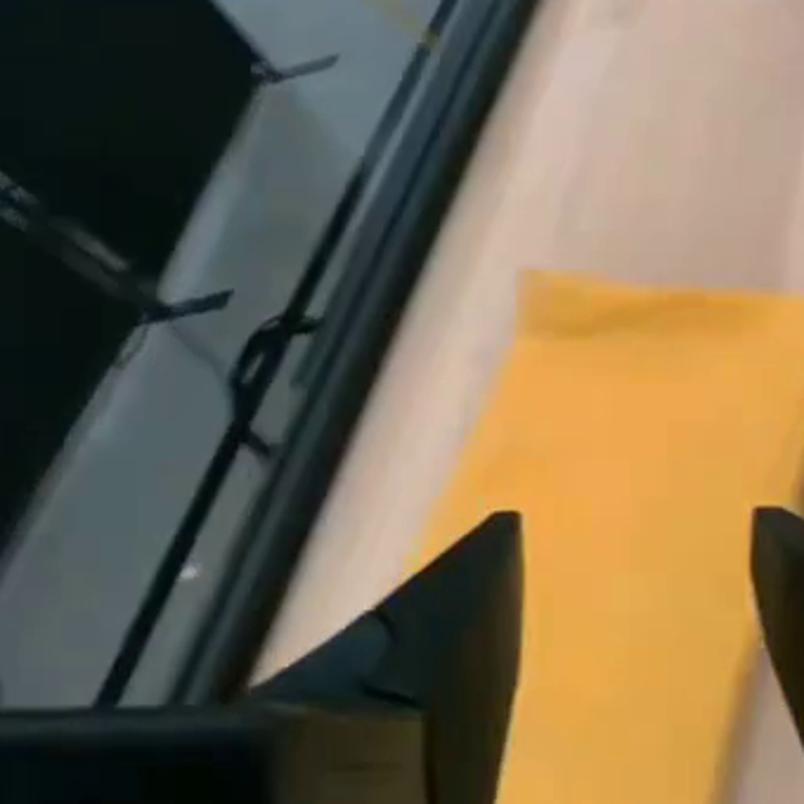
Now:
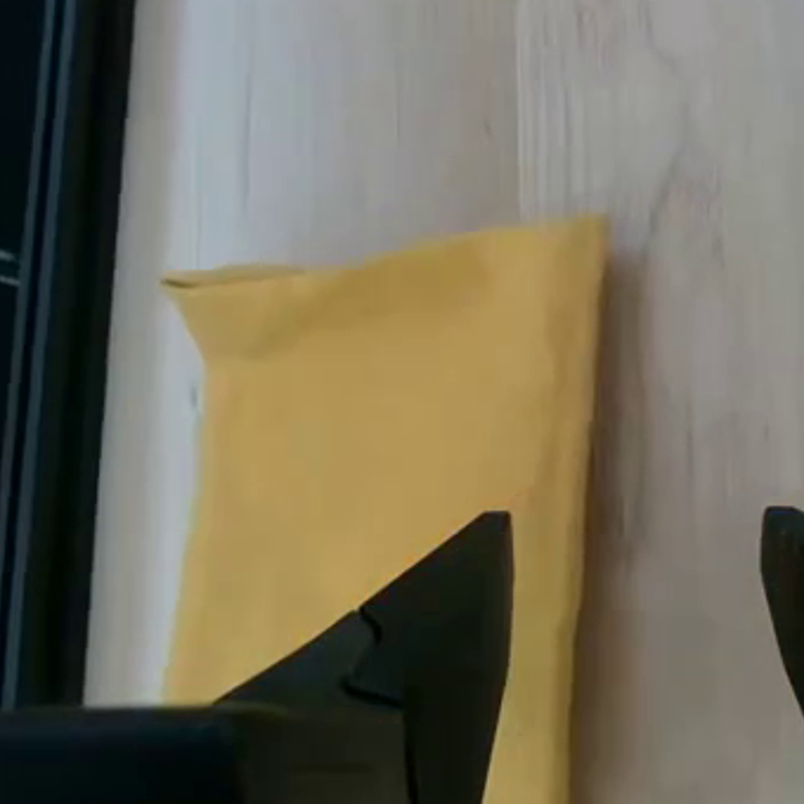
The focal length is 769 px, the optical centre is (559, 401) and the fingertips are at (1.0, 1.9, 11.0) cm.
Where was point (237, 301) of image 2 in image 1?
[570, 295]
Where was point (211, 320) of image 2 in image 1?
[541, 304]
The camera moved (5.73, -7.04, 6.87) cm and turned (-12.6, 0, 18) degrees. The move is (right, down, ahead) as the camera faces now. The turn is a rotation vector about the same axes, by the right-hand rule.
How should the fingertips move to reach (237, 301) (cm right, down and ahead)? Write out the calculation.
In image 1: (570, 295)
Lens distortion: small
Corrected for the turn = (570, 295) rotated by (12.6, 0, -18) degrees = (508, 119)
Disparity in x = 508 − 237 = 271 px
Pixels from centre = 508 − 559 = -51 px
Depth = (focal length × move right − pixels from centre × move ahead) ÷ disparity = (769 × 5.73 − (-51) × 6.87) ÷ 271 = (4406.37 − (-350.37)) ÷ 271 = 4756.74 ÷ 271 = 17.6 cm
Right of the camera = (x − centre x) × depth ÷ focal length = (237 − 559) × 17.6 ÷ 769 = -7.4 cm
Down from the camera = (y − centre y) × depth ÷ focal length = (301 − 401) × 17.6 ÷ 769 = -2.3 cm
Offset = (right, down, depth) − fingertips = (-7.4, -2.3, 17.6) − (1.0, 1.9, 11.0) = (-8.4, -4.2, 6.6) cm
Between the fingers? no
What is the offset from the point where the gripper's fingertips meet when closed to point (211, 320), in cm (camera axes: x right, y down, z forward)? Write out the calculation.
In image 1: (541, 304)
Lens distortion: small
Corrected for the turn = (541, 304) rotated by (12.6, 0, -18) degrees = (482, 138)
Disparity in x = 482 − 211 = 271 px
Pixels from centre = 482 − 559 = -77 px
Depth = (focal length × move right − pixels from centre × move ahead) ÷ disparity = (769 × 5.73 − (-77) × 6.87) ÷ 271 = (4406.37 − (-528.99)) ÷ 271 = 4935.36 ÷ 271 = 18.2 cm
Right of the camera = (x − centre x) × depth ÷ focal length = (211 − 559) × 18.2 ÷ 769 = -8.2 cm
Down from the camera = (y − centre y) × depth ÷ focal length = (320 − 401) × 18.2 ÷ 769 = -1.9 cm
Offset = (right, down, depth) − fingertips = (-8.2, -1.9, 18.2) − (1.0, 1.9, 11.0) = (-9.2, -3.8, 7.2) cm
Between the fingers? no
